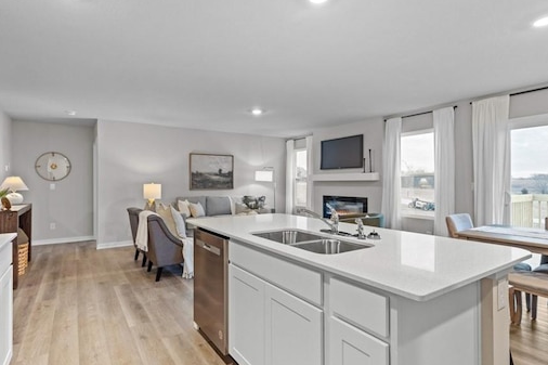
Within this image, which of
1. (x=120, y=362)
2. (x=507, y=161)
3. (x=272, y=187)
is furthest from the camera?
(x=272, y=187)

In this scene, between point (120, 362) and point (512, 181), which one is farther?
point (512, 181)

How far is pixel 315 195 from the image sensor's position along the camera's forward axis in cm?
709

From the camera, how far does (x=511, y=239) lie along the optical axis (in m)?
2.52

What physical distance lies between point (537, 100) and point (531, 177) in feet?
3.05

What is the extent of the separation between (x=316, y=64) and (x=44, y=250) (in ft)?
18.3

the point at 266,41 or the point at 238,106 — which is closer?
the point at 266,41

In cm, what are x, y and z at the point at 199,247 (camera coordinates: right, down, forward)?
(-59, 51, 245)

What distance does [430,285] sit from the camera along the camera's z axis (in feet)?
3.46

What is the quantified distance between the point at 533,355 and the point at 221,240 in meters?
2.28

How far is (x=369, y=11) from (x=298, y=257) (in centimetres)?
172

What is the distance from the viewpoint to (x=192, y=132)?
21.9 feet

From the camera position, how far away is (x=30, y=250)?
4890 millimetres

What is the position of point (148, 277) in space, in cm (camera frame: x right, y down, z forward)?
(-160, 122, 396)

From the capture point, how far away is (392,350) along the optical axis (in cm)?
104

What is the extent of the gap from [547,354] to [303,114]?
415 centimetres

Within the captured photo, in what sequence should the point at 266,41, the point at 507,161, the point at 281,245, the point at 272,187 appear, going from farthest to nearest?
1. the point at 272,187
2. the point at 507,161
3. the point at 266,41
4. the point at 281,245

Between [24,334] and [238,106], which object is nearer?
[24,334]

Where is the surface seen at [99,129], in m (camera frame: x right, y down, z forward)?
(-3.13, -0.95, 5.51)

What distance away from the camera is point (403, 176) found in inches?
212

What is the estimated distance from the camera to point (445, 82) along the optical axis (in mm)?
3640

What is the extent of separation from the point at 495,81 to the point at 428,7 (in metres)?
2.17

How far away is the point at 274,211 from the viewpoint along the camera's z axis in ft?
25.3
